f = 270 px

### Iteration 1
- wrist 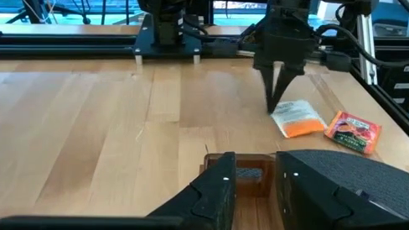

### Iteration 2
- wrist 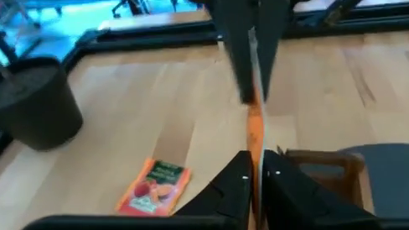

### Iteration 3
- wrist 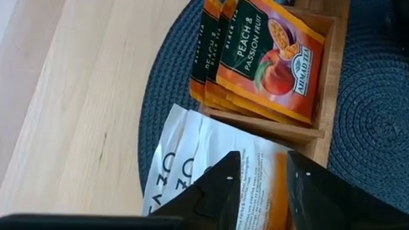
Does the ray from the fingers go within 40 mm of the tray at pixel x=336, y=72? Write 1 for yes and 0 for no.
0

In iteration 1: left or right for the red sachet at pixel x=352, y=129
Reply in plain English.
Pretty sure it's right.

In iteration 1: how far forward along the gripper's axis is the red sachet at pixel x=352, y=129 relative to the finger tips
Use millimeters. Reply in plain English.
Roughly 256 mm.

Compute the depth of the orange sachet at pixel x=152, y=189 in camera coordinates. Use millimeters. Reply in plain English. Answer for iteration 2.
I'd estimate 319 mm.

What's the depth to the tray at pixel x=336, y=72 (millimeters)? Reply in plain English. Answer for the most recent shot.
It's 162 mm away.

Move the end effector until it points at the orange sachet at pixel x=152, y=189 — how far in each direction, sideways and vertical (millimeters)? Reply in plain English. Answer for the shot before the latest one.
I'd say 104 mm to the left and 134 mm down.

